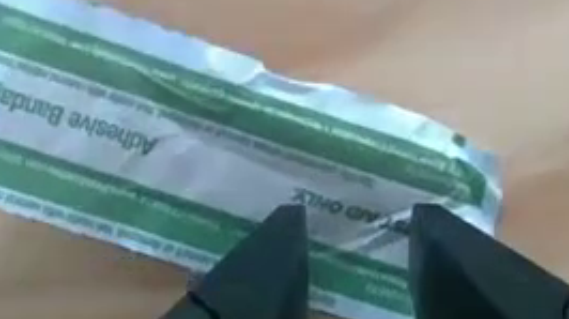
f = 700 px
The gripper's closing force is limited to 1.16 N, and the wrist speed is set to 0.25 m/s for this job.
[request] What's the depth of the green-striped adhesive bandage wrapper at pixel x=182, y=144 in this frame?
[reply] It's about 12 centimetres away.
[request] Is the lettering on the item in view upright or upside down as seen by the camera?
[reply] The lettering appears upside down.
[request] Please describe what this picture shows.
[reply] The picture shows a white and green adhesive bandage wrapper lying on a light brown surface, with two dark gripper fingers at the lower edge of the view.
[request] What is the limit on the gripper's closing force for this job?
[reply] The gripper's closing force is limited to 1.16 N.
